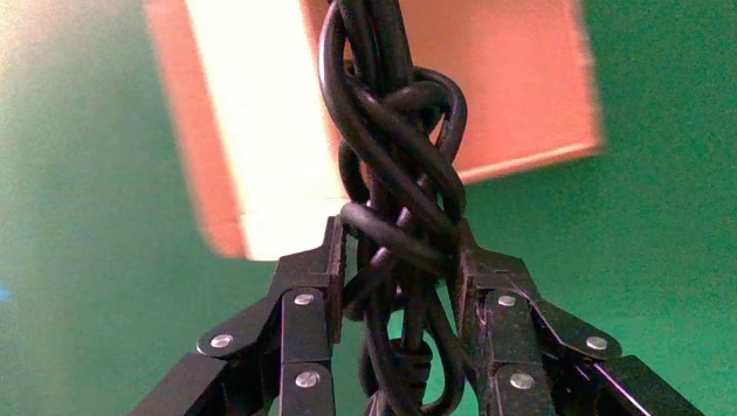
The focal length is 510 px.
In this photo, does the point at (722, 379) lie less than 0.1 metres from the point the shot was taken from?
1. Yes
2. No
2. No
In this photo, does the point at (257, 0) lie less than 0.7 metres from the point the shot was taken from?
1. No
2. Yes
2. Yes
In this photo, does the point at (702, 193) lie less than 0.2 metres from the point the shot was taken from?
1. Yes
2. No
2. No
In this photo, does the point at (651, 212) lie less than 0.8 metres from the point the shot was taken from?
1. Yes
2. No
1. Yes
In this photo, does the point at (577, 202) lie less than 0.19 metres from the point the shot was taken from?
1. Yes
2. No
2. No
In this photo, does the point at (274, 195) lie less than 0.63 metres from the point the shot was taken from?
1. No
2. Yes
2. Yes
